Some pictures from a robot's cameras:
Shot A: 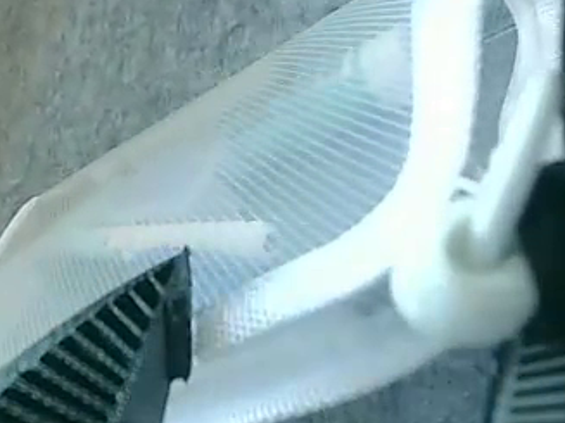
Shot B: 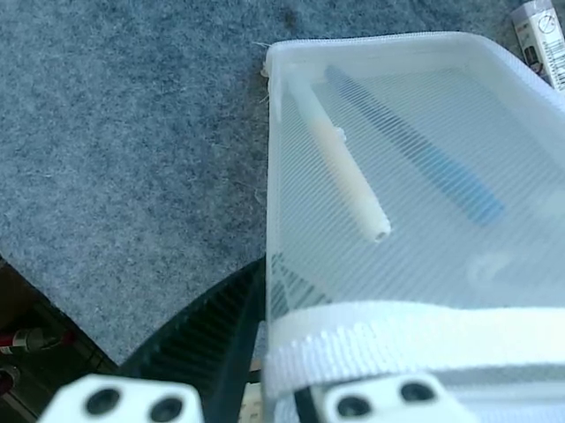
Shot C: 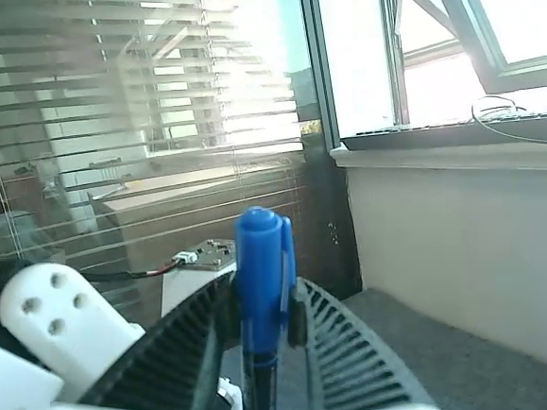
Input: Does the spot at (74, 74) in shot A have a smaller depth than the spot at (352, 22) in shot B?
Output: Nope.
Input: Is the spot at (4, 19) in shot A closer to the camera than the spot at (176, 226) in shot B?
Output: Nope.
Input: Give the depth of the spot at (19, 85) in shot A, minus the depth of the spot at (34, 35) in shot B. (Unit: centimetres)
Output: 15 cm.
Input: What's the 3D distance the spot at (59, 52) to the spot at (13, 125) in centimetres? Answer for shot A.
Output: 5 cm.
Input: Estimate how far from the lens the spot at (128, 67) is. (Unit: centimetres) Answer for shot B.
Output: 24 cm.
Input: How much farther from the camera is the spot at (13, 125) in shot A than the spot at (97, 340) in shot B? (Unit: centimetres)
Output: 12 cm.
